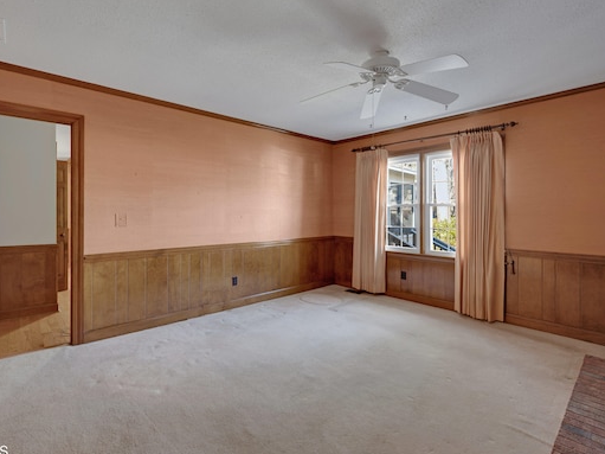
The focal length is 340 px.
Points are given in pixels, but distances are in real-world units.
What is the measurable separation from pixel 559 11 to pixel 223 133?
3.43 m

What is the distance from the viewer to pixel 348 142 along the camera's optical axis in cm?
584

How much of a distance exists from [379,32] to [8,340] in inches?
174

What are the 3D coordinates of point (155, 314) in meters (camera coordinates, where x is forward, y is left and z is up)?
(3.77, 1.67, -0.99)

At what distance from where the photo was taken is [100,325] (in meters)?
3.34

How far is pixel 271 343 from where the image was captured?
340 cm

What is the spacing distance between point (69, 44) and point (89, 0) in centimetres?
69

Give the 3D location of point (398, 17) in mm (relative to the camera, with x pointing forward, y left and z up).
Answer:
(2216, -608, 1347)

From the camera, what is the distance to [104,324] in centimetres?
338

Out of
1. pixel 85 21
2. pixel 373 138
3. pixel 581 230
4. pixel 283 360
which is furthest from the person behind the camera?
pixel 373 138

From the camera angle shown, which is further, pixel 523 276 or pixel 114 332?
pixel 523 276

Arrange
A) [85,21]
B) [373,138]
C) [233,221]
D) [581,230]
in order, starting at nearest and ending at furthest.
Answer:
[85,21]
[581,230]
[233,221]
[373,138]

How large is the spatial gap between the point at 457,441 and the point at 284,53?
285 centimetres

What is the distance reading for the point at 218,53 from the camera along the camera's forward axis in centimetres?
264

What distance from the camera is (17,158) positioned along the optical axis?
398 centimetres

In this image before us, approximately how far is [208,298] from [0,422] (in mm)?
2406

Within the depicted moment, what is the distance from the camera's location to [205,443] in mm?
1910

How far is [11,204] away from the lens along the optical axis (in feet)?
13.0

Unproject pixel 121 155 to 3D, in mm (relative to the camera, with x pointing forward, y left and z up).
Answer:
(3461, 1914, 749)

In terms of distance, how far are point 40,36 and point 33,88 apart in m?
0.78

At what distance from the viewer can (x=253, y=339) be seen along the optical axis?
3477 millimetres

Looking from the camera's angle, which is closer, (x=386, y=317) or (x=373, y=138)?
(x=386, y=317)

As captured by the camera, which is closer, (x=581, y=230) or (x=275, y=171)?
(x=581, y=230)
